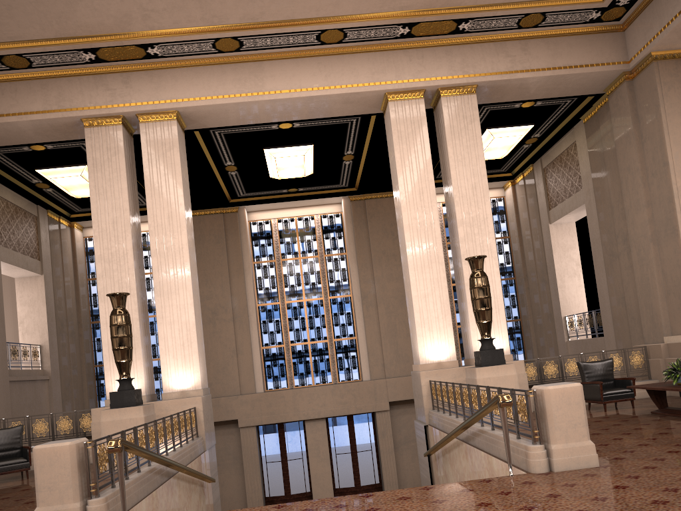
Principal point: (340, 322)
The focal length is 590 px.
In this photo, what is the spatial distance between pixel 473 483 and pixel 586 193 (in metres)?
10.7

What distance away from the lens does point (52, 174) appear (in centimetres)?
1362

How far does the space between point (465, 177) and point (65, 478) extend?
8.76 m

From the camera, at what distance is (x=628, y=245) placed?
1233 cm

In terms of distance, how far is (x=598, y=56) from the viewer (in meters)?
11.4

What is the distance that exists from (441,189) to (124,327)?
12.0 meters

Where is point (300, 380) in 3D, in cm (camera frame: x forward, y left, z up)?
(1814, 122, -180)

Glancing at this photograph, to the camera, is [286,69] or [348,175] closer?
[286,69]

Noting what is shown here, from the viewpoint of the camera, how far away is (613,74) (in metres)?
11.6

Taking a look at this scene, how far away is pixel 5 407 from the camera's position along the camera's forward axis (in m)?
12.9

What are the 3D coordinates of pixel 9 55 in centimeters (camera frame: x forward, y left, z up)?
(1022, 577, 466)

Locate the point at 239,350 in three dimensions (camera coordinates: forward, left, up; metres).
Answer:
(17.51, 3.01, -0.82)

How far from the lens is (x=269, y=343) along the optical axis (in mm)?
18182

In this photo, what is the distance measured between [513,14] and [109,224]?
8354mm

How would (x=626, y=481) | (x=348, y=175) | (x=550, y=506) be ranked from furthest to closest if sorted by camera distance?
(x=348, y=175), (x=626, y=481), (x=550, y=506)

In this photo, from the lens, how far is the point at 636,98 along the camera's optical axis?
11.5m

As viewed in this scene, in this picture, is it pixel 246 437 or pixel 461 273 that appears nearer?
pixel 461 273

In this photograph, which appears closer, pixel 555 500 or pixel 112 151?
pixel 555 500

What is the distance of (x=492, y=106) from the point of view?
42.3 feet

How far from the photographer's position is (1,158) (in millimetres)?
12709

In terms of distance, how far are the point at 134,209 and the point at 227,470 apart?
9.07 m

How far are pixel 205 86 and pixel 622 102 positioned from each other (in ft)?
27.0

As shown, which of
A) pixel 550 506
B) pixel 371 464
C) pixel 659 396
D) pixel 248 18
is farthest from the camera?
pixel 371 464
